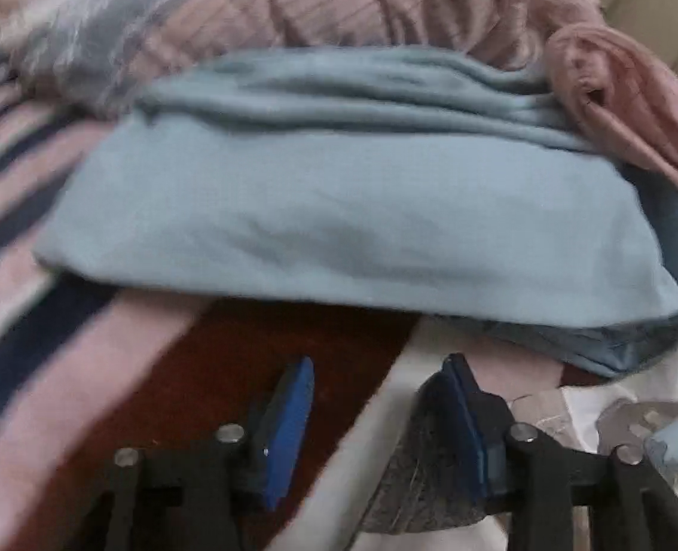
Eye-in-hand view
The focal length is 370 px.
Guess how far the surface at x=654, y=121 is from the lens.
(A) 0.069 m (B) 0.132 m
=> B
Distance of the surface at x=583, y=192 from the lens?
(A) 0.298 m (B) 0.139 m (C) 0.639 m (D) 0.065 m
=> B
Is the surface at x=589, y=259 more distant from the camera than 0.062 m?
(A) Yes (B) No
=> A
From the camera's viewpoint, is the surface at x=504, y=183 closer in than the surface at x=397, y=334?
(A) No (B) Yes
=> B
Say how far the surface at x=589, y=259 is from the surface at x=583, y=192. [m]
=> 0.033 m
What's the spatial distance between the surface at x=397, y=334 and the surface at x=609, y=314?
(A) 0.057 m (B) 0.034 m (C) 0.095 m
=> C
